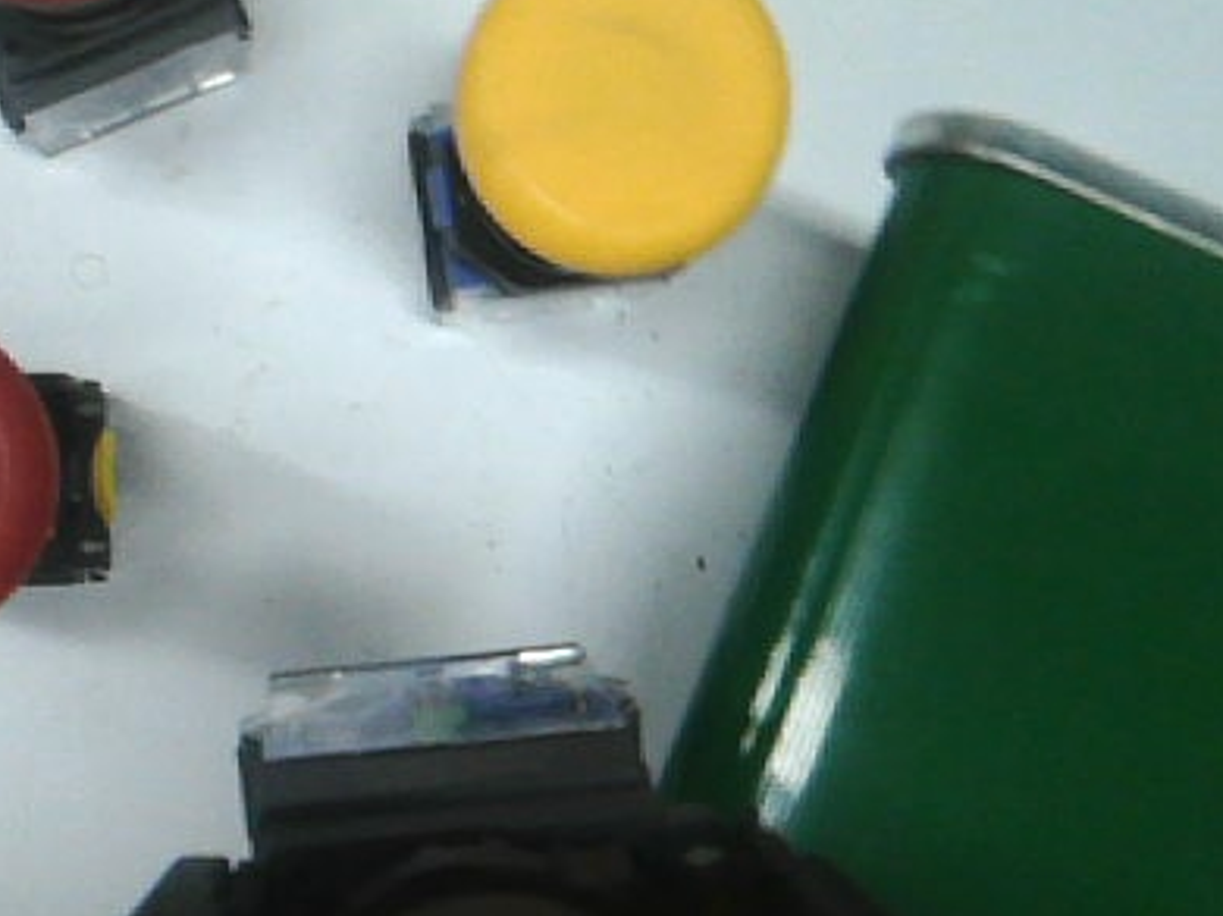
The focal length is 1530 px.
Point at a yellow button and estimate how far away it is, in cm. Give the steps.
Pixel: (622, 79)
Edge pixels: (456, 103), (788, 103)
Apparent span = 788 − 456 = 332 px
Real span ≈ 3.8 cm
Depth = focal length × real span / apparent span = 1530 × 3.8 / 332 = 17.5 cm
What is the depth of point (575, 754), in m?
0.12
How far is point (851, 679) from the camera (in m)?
0.19
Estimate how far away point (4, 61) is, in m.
0.20
